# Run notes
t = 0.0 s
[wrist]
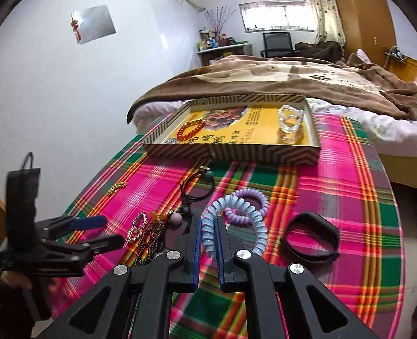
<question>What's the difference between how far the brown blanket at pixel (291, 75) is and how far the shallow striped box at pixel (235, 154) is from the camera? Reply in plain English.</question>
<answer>551 mm more distance.</answer>
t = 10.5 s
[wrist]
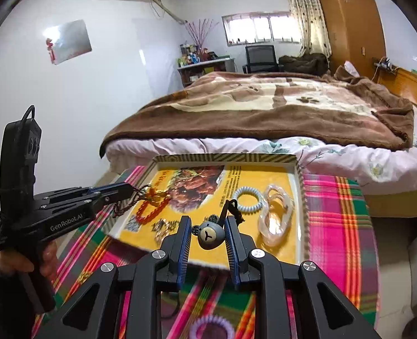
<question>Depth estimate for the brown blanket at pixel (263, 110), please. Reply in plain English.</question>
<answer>Roughly 705 mm.</answer>
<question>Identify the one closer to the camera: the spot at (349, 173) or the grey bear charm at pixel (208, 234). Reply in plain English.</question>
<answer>That's the grey bear charm at pixel (208, 234).</answer>
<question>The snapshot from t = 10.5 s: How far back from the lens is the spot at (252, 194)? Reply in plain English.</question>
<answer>Maybe 293 mm.</answer>
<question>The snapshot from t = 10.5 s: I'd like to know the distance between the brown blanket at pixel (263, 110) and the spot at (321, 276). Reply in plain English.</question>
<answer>Straight line: 748 mm.</answer>
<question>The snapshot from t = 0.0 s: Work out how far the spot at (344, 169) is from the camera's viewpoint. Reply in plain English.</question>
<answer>200 mm.</answer>
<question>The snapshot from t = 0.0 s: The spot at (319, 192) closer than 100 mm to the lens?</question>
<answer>nope</answer>
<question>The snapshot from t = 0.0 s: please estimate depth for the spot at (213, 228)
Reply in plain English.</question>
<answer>It's 117 mm away.</answer>
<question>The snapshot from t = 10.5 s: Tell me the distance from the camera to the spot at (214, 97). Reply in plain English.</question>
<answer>I'd estimate 870 mm.</answer>
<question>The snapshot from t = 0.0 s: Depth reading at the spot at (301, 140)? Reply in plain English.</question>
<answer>About 270 mm from the camera.</answer>
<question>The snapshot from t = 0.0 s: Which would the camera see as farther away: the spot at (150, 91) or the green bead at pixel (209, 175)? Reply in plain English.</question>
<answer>The spot at (150, 91).</answer>
